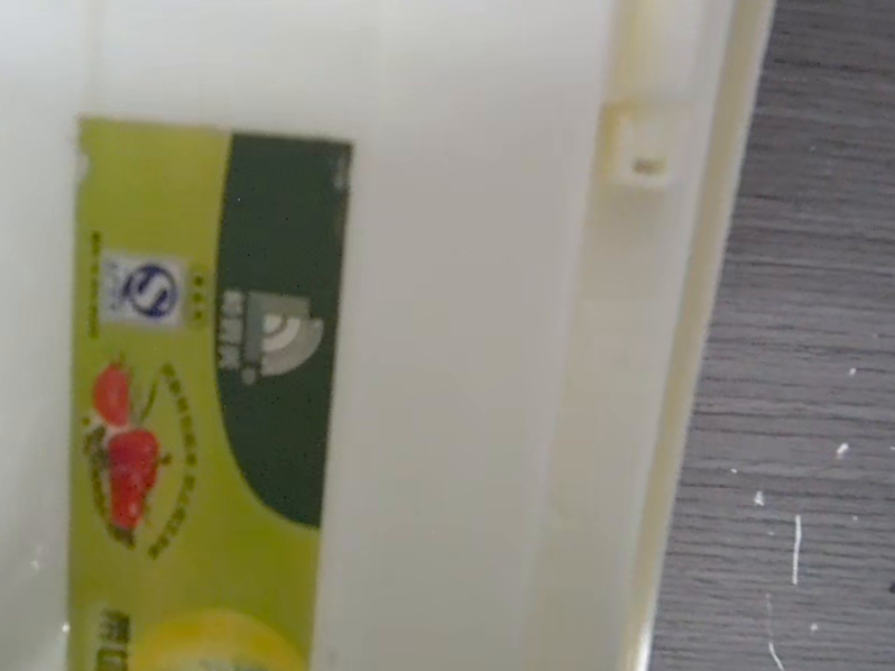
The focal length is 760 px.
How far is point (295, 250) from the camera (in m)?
0.075
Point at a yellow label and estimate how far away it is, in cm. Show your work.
Location: (210, 468)
Opposite edges: (69, 558), (319, 569)
Size in pixels = sqrt((319 - 69)^2 + (569 - 558)^2) = 250 px
Actual size: about 2.8 cm
Distance from the camera = focal length * actual size / size in pixels = 760 * 2.8 / 250 = 8.5 cm
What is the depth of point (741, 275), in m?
0.167
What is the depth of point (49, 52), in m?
0.073
